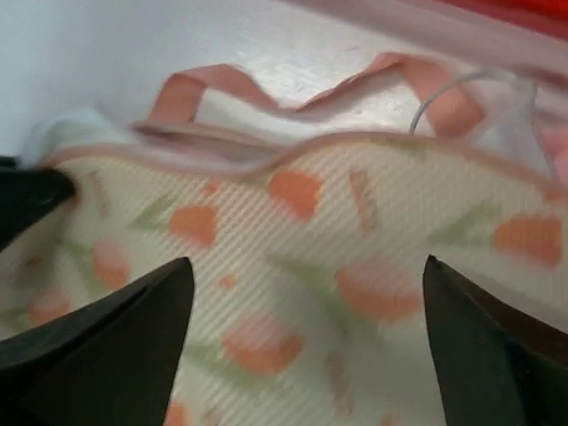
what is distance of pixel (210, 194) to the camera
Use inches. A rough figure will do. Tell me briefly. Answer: The z-distance from the camera to pixel (210, 194) is 7 in.
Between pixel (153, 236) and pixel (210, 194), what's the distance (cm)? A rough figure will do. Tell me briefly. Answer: Going straight from pixel (153, 236) to pixel (210, 194) covers 3 cm.
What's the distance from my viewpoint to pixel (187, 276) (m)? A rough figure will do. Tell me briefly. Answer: Pixel (187, 276) lies at roughly 0.15 m from the camera.
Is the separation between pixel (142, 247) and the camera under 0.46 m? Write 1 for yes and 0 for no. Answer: 1
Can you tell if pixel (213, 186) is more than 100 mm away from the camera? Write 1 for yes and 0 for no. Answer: 1
